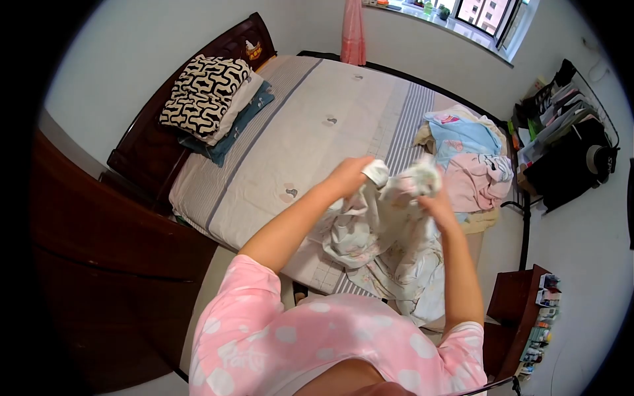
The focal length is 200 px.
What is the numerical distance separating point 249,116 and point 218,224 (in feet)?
2.72

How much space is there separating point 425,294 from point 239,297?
964mm

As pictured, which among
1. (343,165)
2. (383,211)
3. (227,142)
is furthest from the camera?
(227,142)

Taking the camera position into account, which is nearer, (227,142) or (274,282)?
(274,282)

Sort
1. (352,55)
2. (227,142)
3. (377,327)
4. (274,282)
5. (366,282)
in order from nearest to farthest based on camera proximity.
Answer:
(377,327), (274,282), (366,282), (227,142), (352,55)

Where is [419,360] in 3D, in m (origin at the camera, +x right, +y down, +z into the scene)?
(0.126, 0.233, 0.217)

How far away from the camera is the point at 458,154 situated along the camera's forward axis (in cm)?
91.9

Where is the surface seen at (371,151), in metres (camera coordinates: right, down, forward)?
(0.236, -0.342, 1.269)

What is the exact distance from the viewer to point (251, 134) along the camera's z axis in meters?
1.32

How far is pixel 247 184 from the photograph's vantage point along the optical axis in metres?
1.22

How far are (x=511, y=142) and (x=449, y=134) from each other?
73.43 inches

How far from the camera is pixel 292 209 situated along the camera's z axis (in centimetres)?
39.3

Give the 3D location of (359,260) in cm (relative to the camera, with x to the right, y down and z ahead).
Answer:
(10.3, 23.8, 83.7)

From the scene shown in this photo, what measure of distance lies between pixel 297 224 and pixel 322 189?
87 millimetres

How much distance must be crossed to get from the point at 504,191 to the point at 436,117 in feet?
2.00

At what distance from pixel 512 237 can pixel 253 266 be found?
228.9cm

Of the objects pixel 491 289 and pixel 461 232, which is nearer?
pixel 461 232

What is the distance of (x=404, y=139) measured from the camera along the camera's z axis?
4.252 ft

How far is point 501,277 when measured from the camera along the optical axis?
121.6 centimetres

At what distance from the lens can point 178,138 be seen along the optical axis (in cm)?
110.5

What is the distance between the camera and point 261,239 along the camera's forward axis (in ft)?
1.27

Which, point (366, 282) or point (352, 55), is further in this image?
point (352, 55)

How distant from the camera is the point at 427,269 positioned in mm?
984
